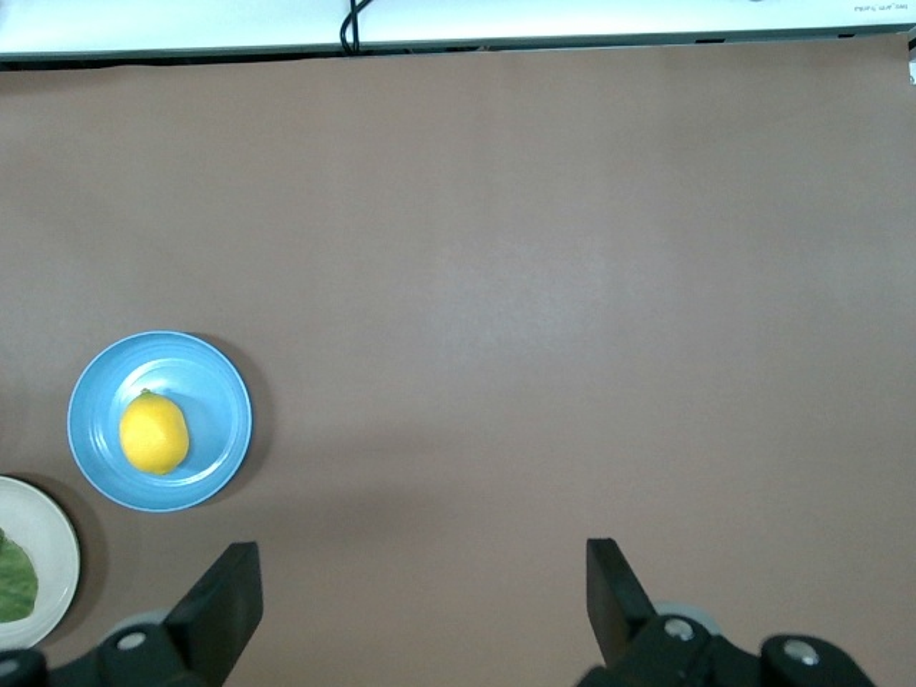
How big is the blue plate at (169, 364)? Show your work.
Real size ≈ 19.7 cm
Opposite edges: (67, 421), (251, 421)
Apparent size = 251 - 67 = 184 px
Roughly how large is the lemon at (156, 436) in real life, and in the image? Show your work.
Real size ≈ 7.7 cm
Opposite edges: (127, 408), (181, 461)
Apparent size = √((181 - 127)² + (461 - 408)²) = 76 px
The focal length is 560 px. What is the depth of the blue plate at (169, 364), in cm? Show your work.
Distance from the camera = focal length · real size / apparent size = 560 · 19.7 / 184 = 60.0 cm
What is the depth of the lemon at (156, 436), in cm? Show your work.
Distance from the camera = focal length · real size / apparent size = 560 · 7.7 / 76 = 56.7 cm
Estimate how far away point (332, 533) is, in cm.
63.0
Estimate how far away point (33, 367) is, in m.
0.622
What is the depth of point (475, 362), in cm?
64.2
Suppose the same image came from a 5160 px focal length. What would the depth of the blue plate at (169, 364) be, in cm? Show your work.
Distance from the camera = focal length · real size / apparent size = 5160 · 19.7 / 184 = 552.5 cm
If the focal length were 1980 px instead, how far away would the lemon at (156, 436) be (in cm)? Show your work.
Distance from the camera = focal length · real size / apparent size = 1980 · 7.7 / 76 = 200.6 cm
